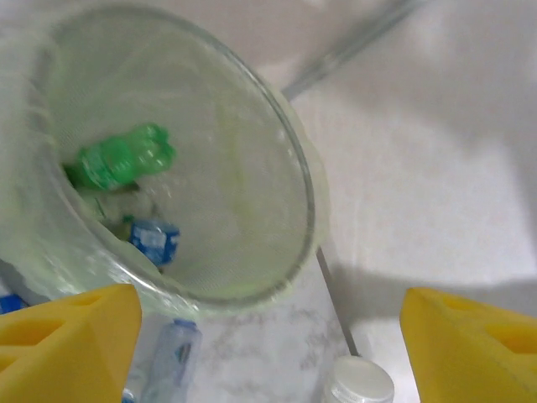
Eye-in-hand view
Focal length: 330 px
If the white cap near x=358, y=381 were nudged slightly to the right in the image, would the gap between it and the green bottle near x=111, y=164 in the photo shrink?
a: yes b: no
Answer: b
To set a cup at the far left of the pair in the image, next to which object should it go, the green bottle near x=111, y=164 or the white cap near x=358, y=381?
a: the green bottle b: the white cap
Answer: a
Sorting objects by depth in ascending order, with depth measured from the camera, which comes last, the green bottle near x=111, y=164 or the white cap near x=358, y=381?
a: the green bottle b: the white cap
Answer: a
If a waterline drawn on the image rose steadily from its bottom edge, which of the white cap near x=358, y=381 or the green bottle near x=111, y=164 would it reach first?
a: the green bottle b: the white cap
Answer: b
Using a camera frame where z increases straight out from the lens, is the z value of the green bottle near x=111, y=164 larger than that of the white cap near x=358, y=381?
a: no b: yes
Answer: b
